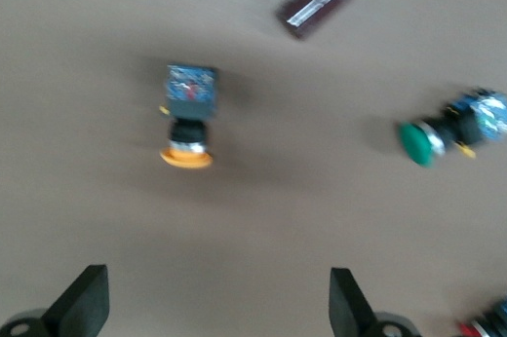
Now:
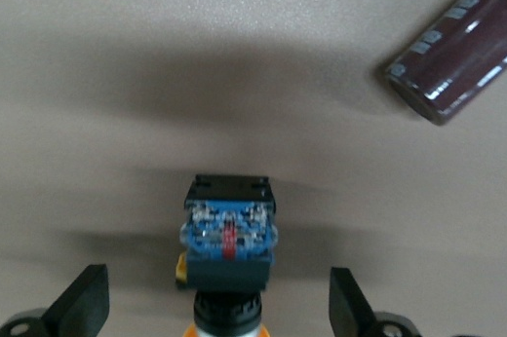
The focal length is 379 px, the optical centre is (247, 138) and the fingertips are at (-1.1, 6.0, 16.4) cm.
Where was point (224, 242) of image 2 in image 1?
[188, 91]
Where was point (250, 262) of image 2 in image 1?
[202, 103]
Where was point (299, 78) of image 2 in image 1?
[237, 14]
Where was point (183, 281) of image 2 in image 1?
[166, 113]
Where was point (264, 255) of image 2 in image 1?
[209, 100]
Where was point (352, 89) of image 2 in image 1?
[262, 20]
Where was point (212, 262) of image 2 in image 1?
[182, 101]
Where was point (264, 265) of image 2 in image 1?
[209, 105]
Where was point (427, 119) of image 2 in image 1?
[297, 38]
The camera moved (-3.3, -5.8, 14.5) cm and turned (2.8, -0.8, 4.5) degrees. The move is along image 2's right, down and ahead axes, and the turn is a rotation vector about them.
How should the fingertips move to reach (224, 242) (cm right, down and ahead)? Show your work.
In image 1: (188, 91)
Lens distortion: small
Without the rotation = (188, 91) rotated by (-2.8, 0.8, -4.5) degrees = (191, 114)
Disparity in y = 114 - 242 = -128 px
Pixels from centre = 114 - 138 = -24 px
Depth = (focal length * move down - pixels from centre * move ahead) / disparity = (379 * (-5.8) - (-24) * 14.5) / (-128) = (-2198.2 - (-348)) / (-128) = -1850.2 / (-128) = 14.5 cm
Right of the camera = (x - centre x) * depth / focal length = (224 - 247) * 14.5 / 379 = -0.9 cm
Down from the camera = (y - centre y) * depth / focal length = (242 - 138) * 14.5 / 379 = 4.0 cm
Offset = (right, down, depth) - fingertips = (-0.9, 4.0, 14.5) - (-1.1, 6.0, 16.4) = (0.2, -2.0, -1.9) cm
Between the fingers? no
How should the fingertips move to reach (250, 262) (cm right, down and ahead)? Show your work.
In image 1: (202, 103)
Lens distortion: small
Without the rotation = (202, 103) rotated by (-2.8, 0.8, -4.5) degrees = (206, 125)
Disparity in y = 125 - 262 = -137 px
Pixels from centre = 125 - 138 = -13 px
Depth = (focal length * move down - pixels from centre * move ahead) / disparity = (379 * (-5.8) - (-13) * 14.5) / (-137) = (-2198.2 - (-188.5)) / (-137) = -2009.7 / (-137) = 14.7 cm
Right of the camera = (x - centre x) * depth / focal length = (250 - 247) * 14.7 / 379 = 0.1 cm
Down from the camera = (y - centre y) * depth / focal length = (262 - 138) * 14.7 / 379 = 4.8 cm
Offset = (right, down, depth) - fingertips = (0.1, 4.8, 14.7) - (-1.1, 6.0, 16.4) = (1.2, -1.2, -1.7) cm
Between the fingers? maybe
